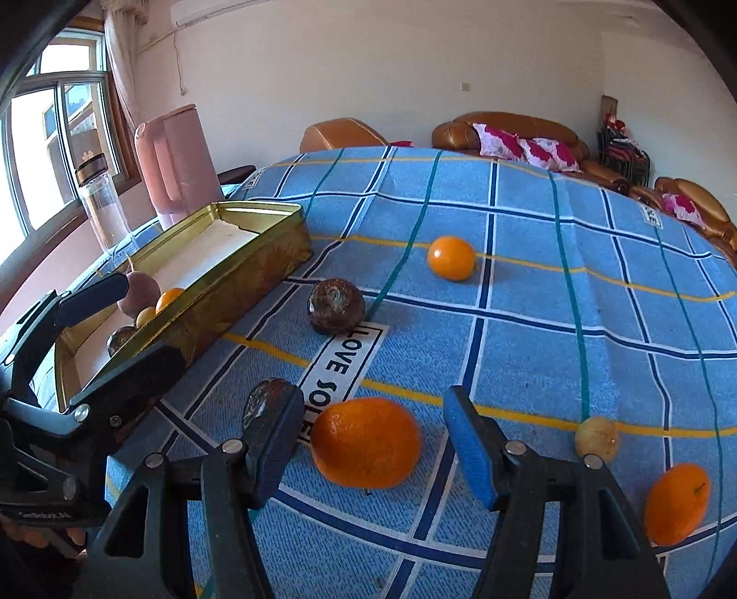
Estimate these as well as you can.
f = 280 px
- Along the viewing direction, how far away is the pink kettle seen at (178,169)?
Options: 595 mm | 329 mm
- 329 mm
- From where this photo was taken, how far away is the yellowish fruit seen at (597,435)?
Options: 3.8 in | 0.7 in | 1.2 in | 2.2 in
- 3.8 in
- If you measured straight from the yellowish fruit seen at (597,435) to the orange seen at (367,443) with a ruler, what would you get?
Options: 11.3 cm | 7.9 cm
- 11.3 cm
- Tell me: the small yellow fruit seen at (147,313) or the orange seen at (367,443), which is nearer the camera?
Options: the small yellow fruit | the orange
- the orange
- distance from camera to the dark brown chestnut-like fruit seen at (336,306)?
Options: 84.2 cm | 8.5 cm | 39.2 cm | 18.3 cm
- 18.3 cm
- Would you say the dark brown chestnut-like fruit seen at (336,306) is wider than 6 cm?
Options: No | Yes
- No
